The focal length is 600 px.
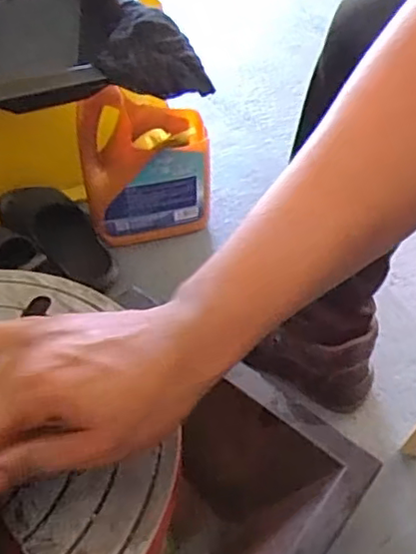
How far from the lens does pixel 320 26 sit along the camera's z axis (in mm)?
1562

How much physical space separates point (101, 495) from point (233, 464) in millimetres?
360

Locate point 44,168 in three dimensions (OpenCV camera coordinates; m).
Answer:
(-0.280, -0.189, 1.065)

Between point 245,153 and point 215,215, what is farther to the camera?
point 245,153

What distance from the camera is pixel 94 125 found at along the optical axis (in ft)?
2.978

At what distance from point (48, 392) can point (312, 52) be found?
1.393m

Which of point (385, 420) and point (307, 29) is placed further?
point (307, 29)

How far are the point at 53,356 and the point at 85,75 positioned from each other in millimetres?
484

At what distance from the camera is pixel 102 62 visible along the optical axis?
70.8 centimetres

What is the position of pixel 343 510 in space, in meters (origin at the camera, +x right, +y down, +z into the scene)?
(0.128, 0.218, 0.567)

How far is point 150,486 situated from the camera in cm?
36.4

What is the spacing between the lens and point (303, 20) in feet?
5.116

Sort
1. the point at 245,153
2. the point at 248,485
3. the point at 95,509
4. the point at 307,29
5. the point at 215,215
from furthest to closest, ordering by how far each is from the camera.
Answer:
the point at 307,29, the point at 245,153, the point at 215,215, the point at 248,485, the point at 95,509

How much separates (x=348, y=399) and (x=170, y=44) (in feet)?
1.689

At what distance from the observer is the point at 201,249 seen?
1049 mm

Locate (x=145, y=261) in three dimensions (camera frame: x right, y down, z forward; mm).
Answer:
(-101, -27, 998)

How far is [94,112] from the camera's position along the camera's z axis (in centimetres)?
89.3

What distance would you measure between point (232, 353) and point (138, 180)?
667 millimetres

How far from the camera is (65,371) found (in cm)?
30.5

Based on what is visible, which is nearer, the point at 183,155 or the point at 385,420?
the point at 385,420

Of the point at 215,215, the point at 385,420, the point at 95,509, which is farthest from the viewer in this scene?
the point at 215,215

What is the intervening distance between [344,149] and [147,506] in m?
0.230

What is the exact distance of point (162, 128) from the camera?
95.8 centimetres
